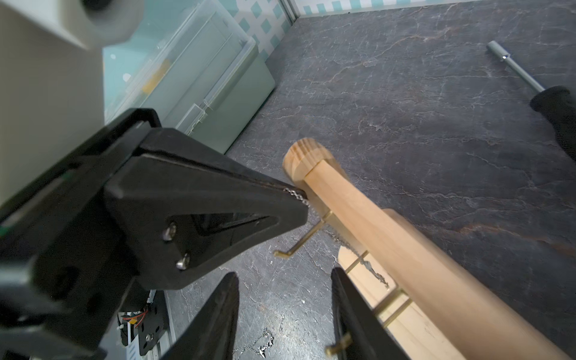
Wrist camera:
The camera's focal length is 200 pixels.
1. Need depth of pixel (183, 106) from the camera. Use millimetres. Tell me briefly.
Close to 425 millimeters.
2. i need the depth for pixel (278, 137)
Use millimetres. Answer in a sentence.
Pixel (278, 137) sits about 432 millimeters away.
3. What's the camera's distance to pixel (430, 84), in millimetres? Answer in a sentence.
It's about 297 millimeters away.
4. Pixel (258, 146) or pixel (343, 347): which one is nearer the camera? Answer in a sentence.
Pixel (343, 347) is closer.
5. How far is pixel (320, 40) from me, looking through this camera, in millimetres? Answer in a sentence.
It's roughly 505 millimeters from the lens.
6. What's the z-distance of pixel (464, 153) from the camera, in millimetres? Tell me briefly.
Approximately 239 millimeters.
